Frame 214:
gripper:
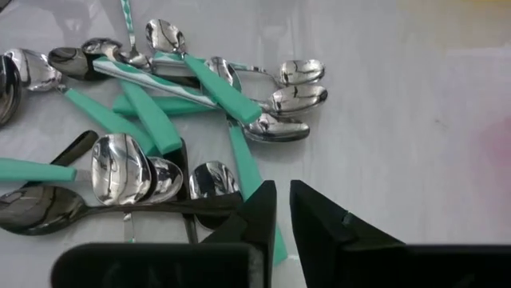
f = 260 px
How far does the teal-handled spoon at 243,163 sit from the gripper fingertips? Looks like 3.8 inches.
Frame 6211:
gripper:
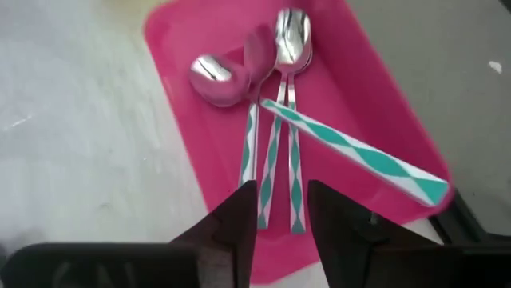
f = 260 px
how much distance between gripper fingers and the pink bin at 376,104 4.1 inches from the fingertips.
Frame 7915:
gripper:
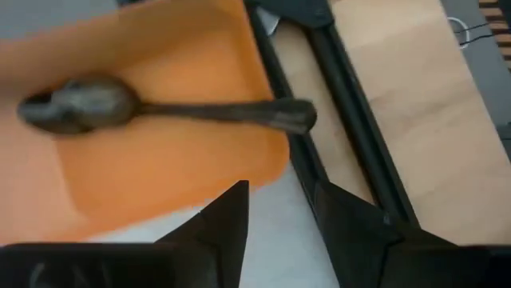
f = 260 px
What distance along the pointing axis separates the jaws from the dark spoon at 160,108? 4.5 inches forward.
